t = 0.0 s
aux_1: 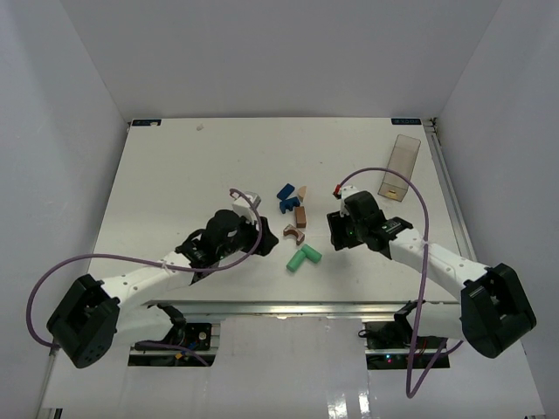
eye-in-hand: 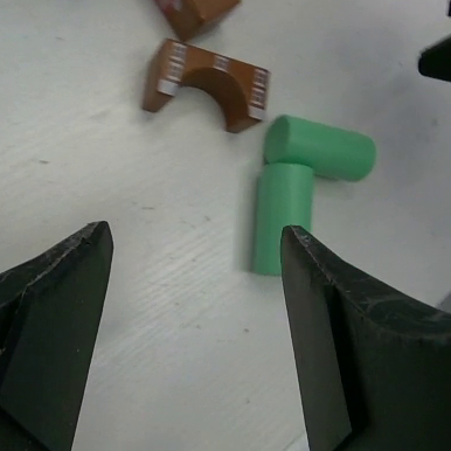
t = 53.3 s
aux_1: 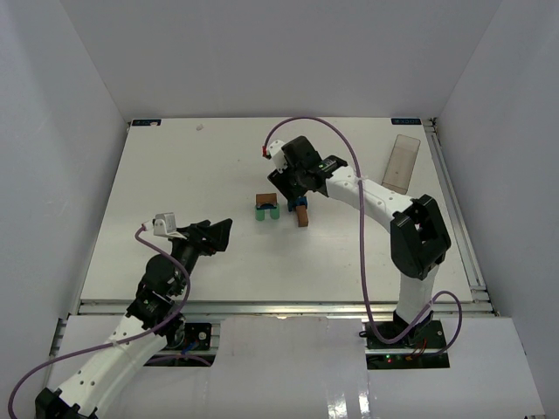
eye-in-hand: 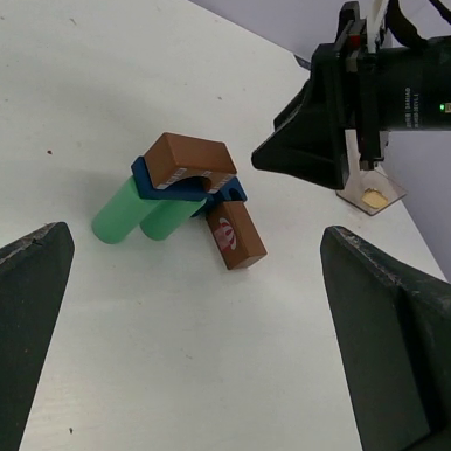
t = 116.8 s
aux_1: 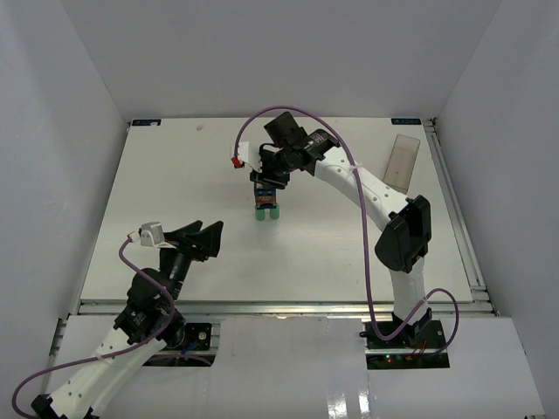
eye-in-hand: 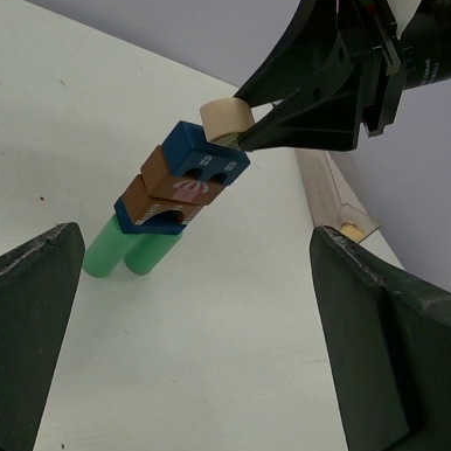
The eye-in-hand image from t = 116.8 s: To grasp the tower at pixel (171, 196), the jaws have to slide left.
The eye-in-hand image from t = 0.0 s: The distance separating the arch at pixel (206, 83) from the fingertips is 12.4 cm.
